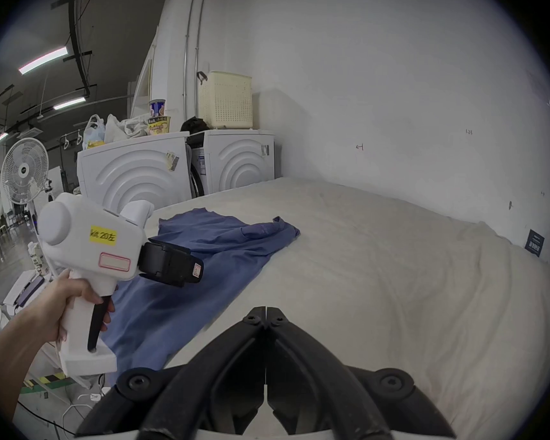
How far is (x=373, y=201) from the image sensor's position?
75.1cm

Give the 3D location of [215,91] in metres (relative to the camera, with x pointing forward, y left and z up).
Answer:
(1.044, 0.405, 0.918)

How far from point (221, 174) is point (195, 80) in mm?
1335

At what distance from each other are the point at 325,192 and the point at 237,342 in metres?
0.839

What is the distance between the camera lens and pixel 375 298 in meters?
0.250

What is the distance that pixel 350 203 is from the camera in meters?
0.698

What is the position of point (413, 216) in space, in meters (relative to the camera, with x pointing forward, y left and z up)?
(0.593, -0.554, 0.021)

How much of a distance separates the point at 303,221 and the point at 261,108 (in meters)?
1.352

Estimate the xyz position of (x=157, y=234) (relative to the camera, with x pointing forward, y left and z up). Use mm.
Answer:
(452, 336, -37)

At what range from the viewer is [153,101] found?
0.675 metres

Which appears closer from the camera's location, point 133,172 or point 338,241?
point 338,241

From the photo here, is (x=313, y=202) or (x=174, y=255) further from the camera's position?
(x=313, y=202)

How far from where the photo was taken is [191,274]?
0.708 ft

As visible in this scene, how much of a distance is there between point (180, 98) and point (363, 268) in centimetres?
200.0

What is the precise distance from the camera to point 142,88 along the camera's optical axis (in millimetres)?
2739

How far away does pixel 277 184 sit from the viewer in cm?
98.5

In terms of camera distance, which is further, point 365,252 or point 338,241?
point 338,241

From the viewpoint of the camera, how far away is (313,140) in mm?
1189

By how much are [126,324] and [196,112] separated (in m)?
1.933

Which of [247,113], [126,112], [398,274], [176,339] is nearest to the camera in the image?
[176,339]

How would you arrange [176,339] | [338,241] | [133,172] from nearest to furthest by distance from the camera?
[176,339] < [338,241] < [133,172]

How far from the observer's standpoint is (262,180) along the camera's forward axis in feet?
4.181

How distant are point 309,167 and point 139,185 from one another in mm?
1082
